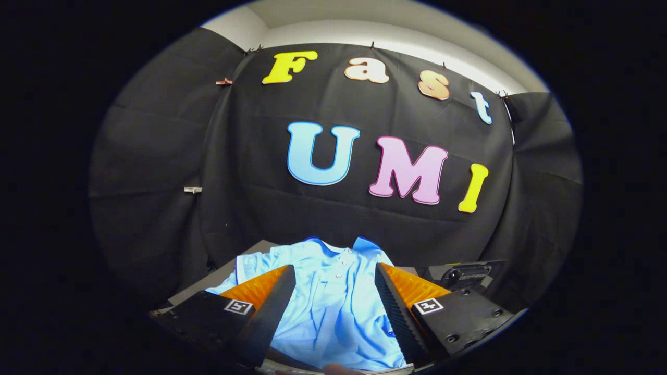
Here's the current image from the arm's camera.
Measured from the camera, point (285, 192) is 0.801m away.
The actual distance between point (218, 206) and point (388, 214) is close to 0.940m.
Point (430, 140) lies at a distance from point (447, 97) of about 0.378m.
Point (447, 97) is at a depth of 0.670m.
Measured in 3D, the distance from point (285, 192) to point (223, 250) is 0.644m.
